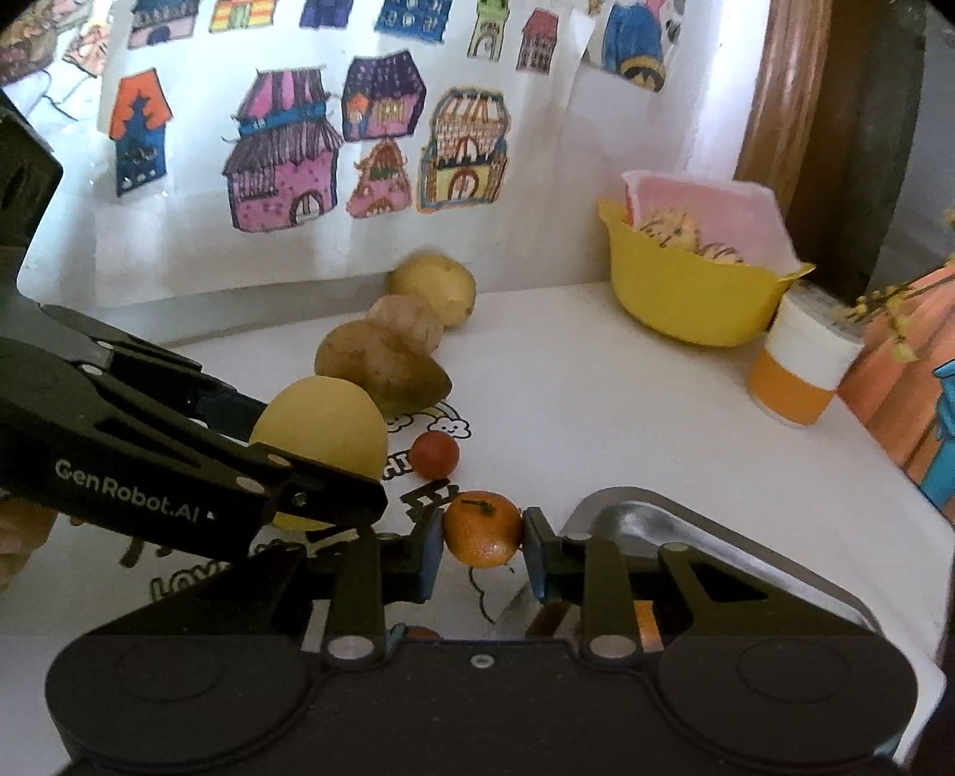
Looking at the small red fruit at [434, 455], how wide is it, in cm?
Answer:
Roughly 2.4 cm.
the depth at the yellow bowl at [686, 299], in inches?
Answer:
Around 13.1 in.
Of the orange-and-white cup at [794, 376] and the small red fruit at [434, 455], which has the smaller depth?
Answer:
The small red fruit is the nearer one.
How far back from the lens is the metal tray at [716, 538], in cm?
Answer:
Close to 19.3 cm.
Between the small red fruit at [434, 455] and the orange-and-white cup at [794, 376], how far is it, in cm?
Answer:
About 28.8 cm apart.
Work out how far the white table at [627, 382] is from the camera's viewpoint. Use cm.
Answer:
Depth: 31.9 cm.
